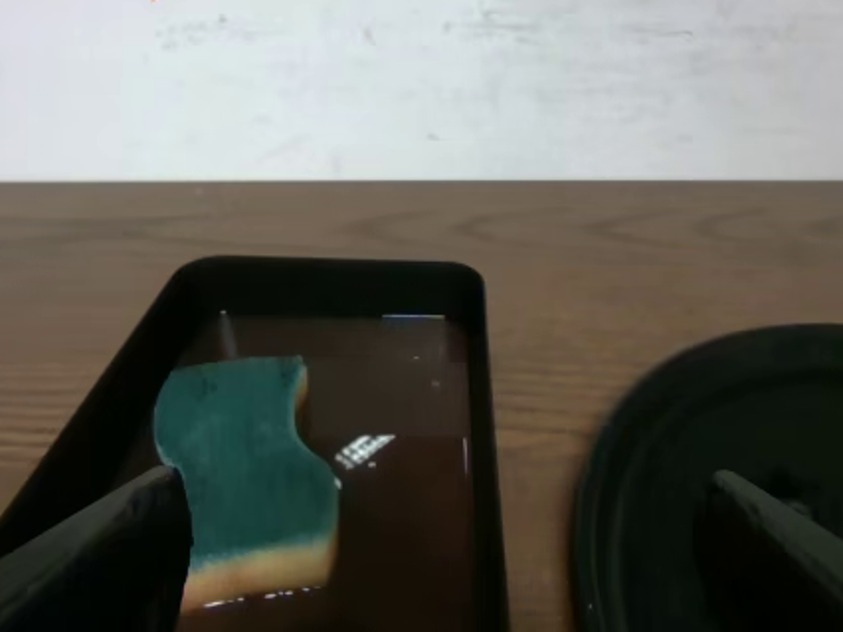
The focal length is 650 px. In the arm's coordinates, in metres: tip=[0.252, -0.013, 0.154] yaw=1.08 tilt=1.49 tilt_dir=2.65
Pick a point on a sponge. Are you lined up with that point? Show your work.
Sponge: at (262, 484)
Where the gripper would land, going straight down: below the picture
Gap right in the picture ≈ -0.070 m
Gap up in the picture ≈ 0.117 m
Picture right, in the arm's axes = (cos(yaw), sin(yaw)) = (cos(1.08), sin(1.08)) = (0.471, 0.882)
Picture up, in the arm's axes = (-sin(yaw), cos(yaw)) = (-0.882, 0.471)
Move = gap right * picture right + gap up * picture up = -0.070 * (0.471, 0.882) + 0.117 * (-0.882, 0.471) = (-0.136, -0.007) m
Target = tip + move = (0.252, -0.013) + (-0.136, -0.007) = (0.116, -0.020) m
Length of the move = sqrt((-0.136)^2 + (-0.007)^2) = 0.136 m
Lined up (within 0.02 m)? 0.136 >= 0.02, so no
